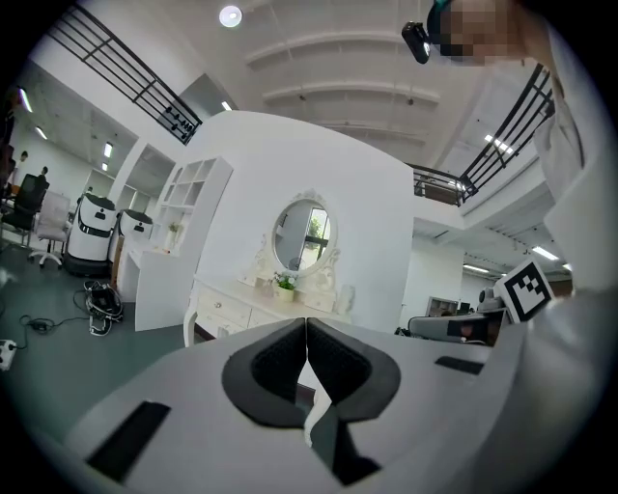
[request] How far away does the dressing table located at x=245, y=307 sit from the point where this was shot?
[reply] 66.6 cm
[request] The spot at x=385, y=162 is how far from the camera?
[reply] 108.7 cm
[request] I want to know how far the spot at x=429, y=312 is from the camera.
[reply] 267.1 cm
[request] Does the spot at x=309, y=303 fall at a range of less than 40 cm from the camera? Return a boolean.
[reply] False
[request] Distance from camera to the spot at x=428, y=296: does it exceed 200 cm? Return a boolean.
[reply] True
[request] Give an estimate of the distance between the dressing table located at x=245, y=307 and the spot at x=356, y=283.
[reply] 69.8 cm
